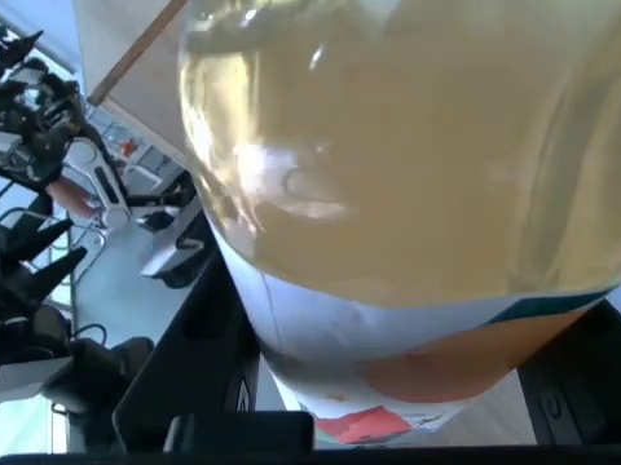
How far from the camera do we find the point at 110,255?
2823 mm

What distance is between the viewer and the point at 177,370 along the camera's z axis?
7.3 centimetres

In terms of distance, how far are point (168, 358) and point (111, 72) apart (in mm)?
675

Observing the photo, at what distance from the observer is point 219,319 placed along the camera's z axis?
84 mm

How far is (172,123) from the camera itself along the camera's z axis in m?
0.705

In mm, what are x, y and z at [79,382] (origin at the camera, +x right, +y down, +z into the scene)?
(-293, 192, 556)

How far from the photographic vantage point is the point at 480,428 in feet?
1.121

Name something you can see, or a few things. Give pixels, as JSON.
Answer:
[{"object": "bottle", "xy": [444, 168]}]

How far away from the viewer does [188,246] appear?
2.005 m

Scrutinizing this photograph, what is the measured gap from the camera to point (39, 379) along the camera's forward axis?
538 mm

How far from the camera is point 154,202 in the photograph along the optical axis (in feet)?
6.848

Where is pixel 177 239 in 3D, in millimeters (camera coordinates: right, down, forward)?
(-602, 31, 1976)

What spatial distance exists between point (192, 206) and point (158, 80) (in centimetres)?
142.9
